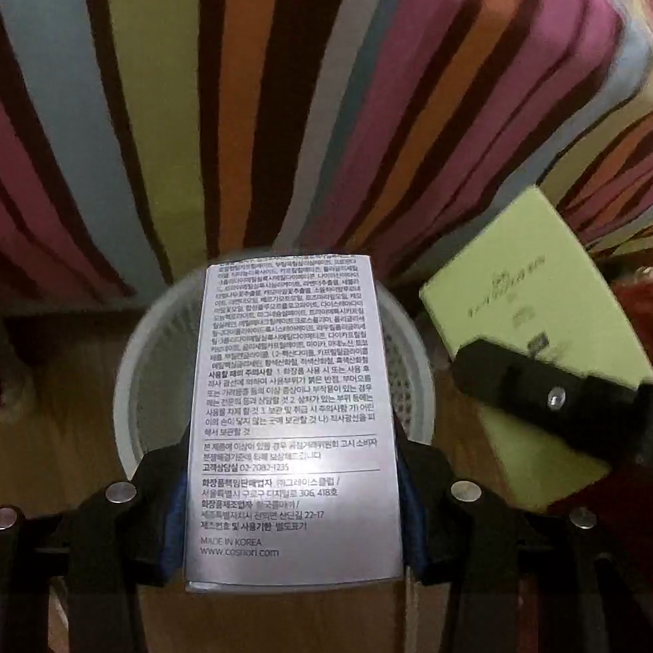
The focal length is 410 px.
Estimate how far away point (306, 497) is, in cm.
8.1
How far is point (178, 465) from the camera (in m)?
0.087
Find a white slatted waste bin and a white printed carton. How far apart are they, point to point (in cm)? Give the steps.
White slatted waste bin: at (140, 379), depth ≈ 28.5 cm
White printed carton: at (293, 419), depth ≈ 9.0 cm
Gap across the image ≈ 11.4 cm
Depth gap = 28.5 - 9.0 = 19.5 cm
Total distance = sqrt(gap across the image^2 + depth gap^2) = sqrt(11.4^2 + 19.5^2) = 22.6 cm
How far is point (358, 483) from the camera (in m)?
0.082
